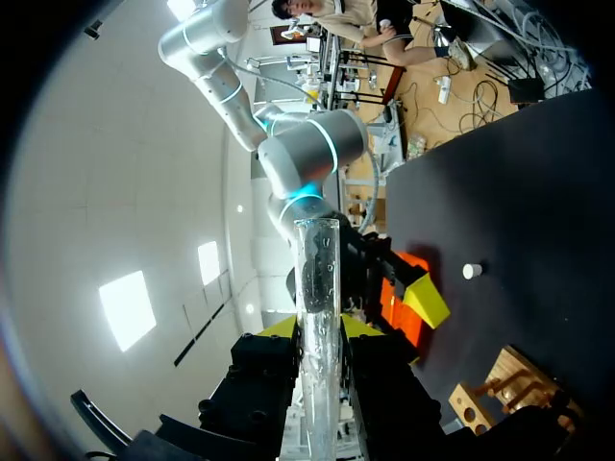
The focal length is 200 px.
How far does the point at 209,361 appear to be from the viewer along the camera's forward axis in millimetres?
2379

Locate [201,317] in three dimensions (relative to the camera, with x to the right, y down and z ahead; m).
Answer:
(-1.690, 1.114, 2.469)

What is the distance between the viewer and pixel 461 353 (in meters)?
0.25

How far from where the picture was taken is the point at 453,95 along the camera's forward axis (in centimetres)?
90.7

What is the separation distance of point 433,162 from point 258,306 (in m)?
5.68

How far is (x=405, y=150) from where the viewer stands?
1.79 meters

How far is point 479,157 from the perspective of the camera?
0.21 metres

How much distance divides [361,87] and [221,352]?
532.0 cm

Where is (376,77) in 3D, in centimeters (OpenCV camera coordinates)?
(83.7, -234.9, 214.4)

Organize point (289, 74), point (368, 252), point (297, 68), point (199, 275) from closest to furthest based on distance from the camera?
point (368, 252) → point (199, 275) → point (297, 68) → point (289, 74)

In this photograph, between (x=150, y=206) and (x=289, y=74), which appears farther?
(x=289, y=74)

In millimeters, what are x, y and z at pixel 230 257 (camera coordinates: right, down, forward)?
(-1668, 327, 3635)

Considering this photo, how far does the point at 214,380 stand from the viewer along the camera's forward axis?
2351 millimetres

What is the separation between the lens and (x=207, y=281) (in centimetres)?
275.0

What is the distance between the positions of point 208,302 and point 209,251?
2.656 ft

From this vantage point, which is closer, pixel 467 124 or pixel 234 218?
pixel 467 124

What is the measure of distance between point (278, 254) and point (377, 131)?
396.6 centimetres

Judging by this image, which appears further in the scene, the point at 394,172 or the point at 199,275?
the point at 199,275

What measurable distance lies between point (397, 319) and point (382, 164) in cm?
215.0

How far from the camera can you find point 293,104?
4.73m

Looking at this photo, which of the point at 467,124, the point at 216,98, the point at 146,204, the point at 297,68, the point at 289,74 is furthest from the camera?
the point at 289,74

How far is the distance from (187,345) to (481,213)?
2.92 m

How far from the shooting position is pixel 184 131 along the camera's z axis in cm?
200.9
